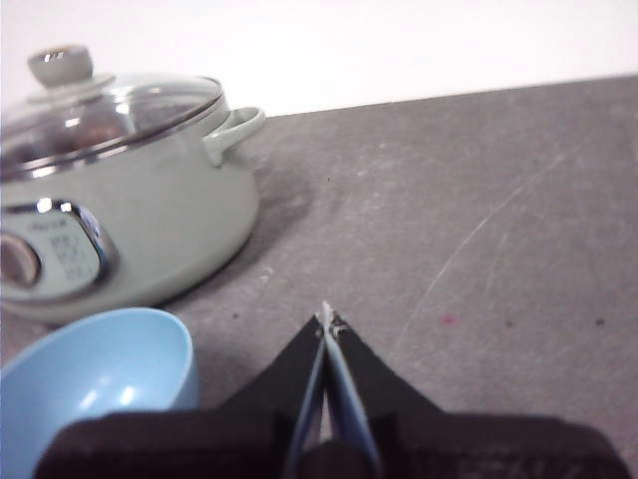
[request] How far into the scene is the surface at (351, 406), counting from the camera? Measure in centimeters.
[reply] 8.7
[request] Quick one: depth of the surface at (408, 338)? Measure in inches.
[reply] 11.6
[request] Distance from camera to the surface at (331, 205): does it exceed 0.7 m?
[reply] nope
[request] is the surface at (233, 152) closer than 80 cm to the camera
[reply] yep
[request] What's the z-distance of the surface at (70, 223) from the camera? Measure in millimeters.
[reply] 297
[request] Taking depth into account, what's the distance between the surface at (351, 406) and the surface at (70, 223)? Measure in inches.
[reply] 10.9
